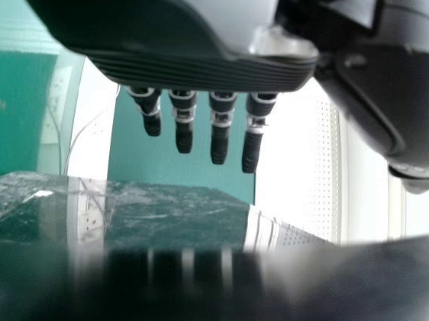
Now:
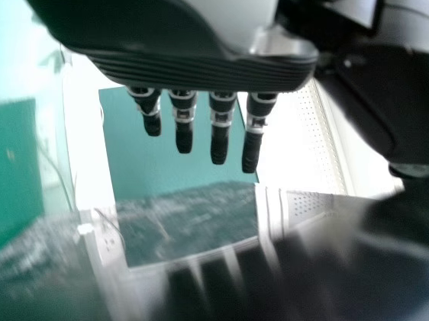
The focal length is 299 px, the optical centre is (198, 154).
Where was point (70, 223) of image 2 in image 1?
[36, 183]
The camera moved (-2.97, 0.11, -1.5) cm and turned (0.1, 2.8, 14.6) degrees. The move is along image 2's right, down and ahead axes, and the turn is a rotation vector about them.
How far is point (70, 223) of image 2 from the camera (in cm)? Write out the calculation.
Match in image 1: (36, 183)
Lens distortion: too large to triangulate
Depth by eye ~ 24.6 cm
